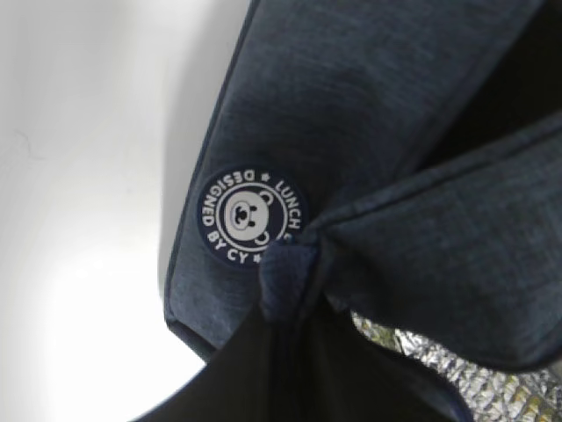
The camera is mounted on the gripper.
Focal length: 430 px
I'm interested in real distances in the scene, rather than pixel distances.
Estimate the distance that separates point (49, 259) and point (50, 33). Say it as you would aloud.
nine centimetres

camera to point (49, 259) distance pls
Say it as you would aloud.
eighteen centimetres

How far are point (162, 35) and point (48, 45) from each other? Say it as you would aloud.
five centimetres

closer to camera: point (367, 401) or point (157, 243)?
point (367, 401)

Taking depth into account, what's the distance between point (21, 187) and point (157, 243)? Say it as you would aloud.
six centimetres

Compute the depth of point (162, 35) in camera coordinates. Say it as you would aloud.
nineteen centimetres

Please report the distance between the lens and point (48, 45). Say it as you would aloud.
eighteen centimetres

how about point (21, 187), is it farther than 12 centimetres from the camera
yes

